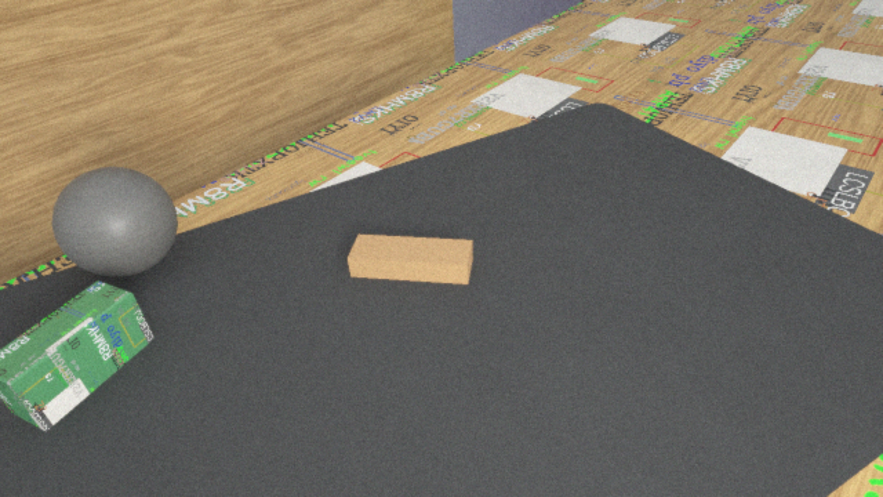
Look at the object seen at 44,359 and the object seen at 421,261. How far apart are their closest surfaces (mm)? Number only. 96
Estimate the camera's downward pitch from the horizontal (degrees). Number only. 37
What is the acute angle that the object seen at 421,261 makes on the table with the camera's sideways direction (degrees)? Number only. 9
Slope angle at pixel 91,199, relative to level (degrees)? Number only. 34
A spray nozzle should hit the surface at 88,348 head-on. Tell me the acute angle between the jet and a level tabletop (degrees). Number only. 0
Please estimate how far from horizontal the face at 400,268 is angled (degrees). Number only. 88
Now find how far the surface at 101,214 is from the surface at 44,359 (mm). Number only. 77
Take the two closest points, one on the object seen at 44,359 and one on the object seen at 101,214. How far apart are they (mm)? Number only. 22
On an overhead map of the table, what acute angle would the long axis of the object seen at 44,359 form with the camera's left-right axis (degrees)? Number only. 64
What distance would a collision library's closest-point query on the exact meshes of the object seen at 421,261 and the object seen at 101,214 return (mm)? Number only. 94
